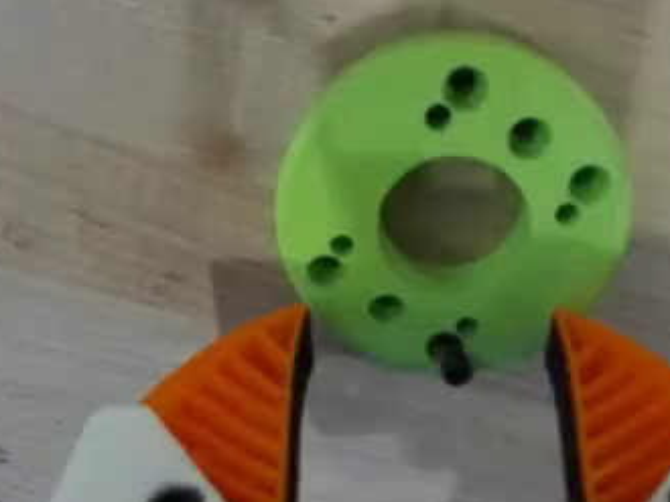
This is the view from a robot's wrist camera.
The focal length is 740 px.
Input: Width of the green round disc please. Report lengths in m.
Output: 0.087 m
